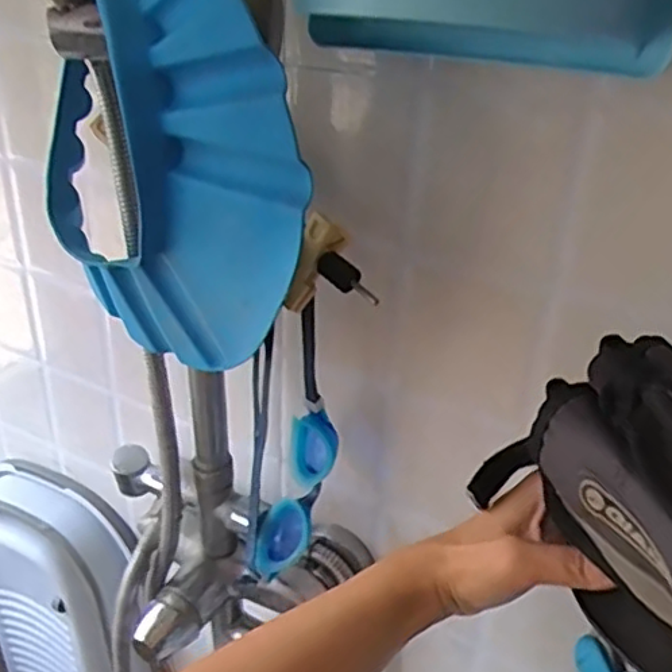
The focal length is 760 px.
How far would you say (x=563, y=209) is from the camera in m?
0.41

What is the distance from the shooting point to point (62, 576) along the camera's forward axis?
73.0cm

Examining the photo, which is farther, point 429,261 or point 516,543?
point 429,261

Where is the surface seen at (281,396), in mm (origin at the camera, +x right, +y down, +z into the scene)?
(-40, 44, 555)

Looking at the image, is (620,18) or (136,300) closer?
(620,18)

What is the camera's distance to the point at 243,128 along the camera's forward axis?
345mm

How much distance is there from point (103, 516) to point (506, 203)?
51.3cm

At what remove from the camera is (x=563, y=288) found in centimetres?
42.1

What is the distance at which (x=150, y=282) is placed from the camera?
17.09 inches

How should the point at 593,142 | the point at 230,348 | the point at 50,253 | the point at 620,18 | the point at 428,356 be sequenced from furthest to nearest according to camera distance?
the point at 50,253
the point at 428,356
the point at 230,348
the point at 593,142
the point at 620,18

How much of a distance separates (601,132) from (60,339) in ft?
2.15

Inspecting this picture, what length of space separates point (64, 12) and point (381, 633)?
33.7cm

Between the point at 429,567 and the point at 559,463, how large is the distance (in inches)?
3.96

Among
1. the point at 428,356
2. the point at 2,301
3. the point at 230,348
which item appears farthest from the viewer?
the point at 2,301

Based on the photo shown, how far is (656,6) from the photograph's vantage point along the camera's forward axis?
1.054ft

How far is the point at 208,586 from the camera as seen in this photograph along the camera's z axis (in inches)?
21.96

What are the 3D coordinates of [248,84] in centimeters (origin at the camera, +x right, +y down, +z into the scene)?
(-3.9, -11.2, 33.6)

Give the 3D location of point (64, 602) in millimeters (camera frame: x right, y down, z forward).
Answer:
(-270, 265, 734)

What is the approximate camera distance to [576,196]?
399mm

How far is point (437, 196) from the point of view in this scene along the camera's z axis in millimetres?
438

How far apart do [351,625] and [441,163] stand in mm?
252

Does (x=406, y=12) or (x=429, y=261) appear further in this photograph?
(x=429, y=261)

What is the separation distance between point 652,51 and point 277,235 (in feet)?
0.59
